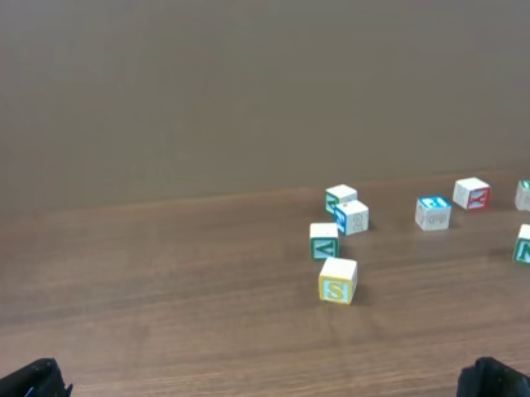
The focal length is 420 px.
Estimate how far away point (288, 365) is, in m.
0.33
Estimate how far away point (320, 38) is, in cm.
53.3
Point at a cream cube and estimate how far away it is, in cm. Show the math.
Pixel: (338, 275)
Endpoints: (336, 301), (339, 258)
Apparent size = sqrt((339 - 336)**2 + (301 - 258)**2) = 43 px
True size ~ 4.1 cm
Depth = focal length * true size / apparent size = 420 * 4.1 / 43 = 40.0 cm
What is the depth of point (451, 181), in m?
0.61
